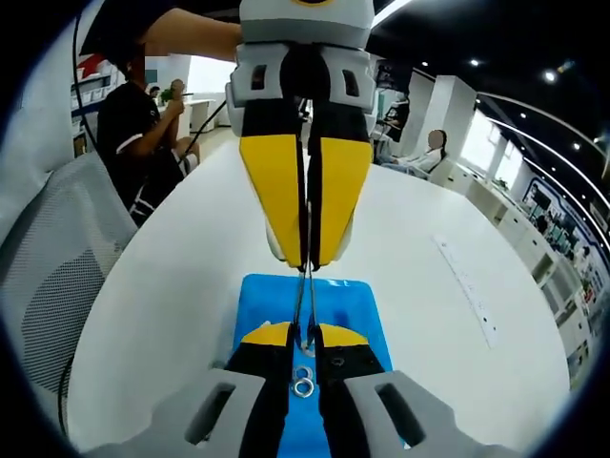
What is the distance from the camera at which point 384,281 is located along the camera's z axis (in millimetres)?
272

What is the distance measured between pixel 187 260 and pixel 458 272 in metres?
0.476

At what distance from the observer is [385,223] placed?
0.400 metres

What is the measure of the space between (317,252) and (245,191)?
0.357 meters

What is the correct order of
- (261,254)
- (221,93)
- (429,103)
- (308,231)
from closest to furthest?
(308,231) < (261,254) < (429,103) < (221,93)

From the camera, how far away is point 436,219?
0.487m

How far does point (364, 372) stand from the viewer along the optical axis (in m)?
0.060

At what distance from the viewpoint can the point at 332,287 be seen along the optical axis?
7.32 inches

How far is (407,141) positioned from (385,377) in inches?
182.33

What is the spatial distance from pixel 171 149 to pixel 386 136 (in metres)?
2.125

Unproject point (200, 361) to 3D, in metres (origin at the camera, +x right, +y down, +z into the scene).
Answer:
(-0.100, 0.119, 0.140)

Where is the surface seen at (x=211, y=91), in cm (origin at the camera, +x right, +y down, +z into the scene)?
(-207.2, -304.2, 315.6)

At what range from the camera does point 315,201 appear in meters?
0.075

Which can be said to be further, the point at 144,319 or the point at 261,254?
the point at 261,254

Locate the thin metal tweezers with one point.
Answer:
[307, 301]

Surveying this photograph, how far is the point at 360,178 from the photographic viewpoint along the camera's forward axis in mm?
73

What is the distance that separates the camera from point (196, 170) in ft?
1.428
